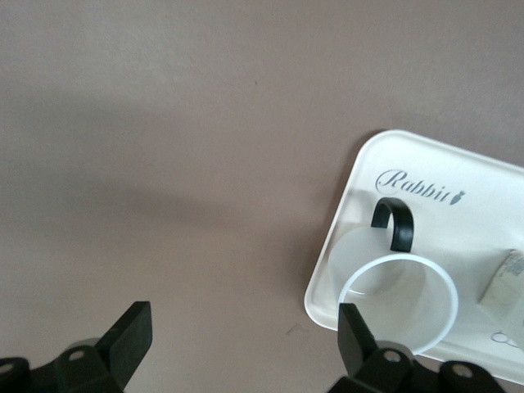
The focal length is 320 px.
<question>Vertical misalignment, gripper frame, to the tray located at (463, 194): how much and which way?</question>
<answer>5.4 cm up</answer>
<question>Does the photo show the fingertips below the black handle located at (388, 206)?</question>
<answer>yes</answer>
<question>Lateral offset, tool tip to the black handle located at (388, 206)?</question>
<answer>11.5 cm right</answer>
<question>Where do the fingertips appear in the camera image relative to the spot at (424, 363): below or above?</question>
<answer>above</answer>
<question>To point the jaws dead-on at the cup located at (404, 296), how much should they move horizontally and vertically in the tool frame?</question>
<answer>15.1 cm right and 4.8 cm down</answer>
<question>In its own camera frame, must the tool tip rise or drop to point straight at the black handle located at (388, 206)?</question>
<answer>up</answer>
